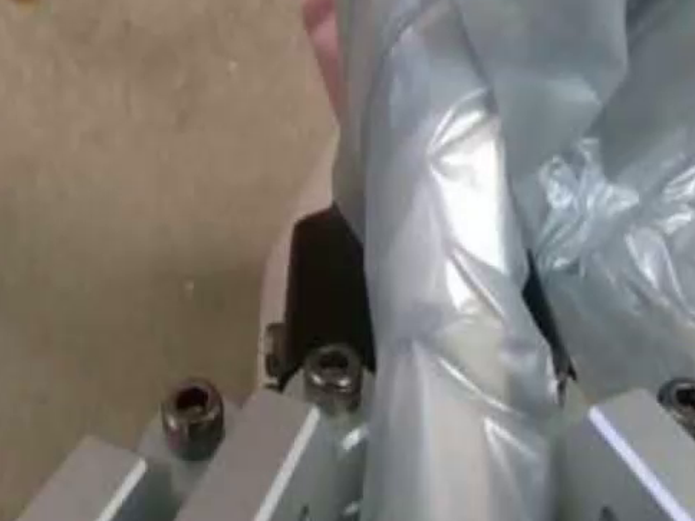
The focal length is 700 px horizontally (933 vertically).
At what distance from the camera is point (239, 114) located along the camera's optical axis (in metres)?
0.45

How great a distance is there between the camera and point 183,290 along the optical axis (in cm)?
41.5

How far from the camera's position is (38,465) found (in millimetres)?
379

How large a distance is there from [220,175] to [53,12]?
14.2 cm

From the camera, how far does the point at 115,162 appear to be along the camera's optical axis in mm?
429

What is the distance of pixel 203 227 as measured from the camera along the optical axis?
1.400ft

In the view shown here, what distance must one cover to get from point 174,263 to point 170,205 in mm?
28

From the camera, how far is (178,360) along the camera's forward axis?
0.40m

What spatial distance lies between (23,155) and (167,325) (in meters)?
0.12

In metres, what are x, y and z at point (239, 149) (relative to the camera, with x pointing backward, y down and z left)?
(-0.443, -0.053, 0.069)

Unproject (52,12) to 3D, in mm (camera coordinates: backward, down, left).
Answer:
(-451, -123, 195)

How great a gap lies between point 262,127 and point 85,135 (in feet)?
0.36

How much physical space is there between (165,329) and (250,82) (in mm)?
134

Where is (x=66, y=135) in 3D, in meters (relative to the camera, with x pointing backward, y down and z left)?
(-0.430, -0.058, 0.174)

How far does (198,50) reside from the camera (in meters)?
0.46

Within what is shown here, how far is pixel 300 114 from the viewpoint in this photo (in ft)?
1.50

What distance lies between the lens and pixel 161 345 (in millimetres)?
405
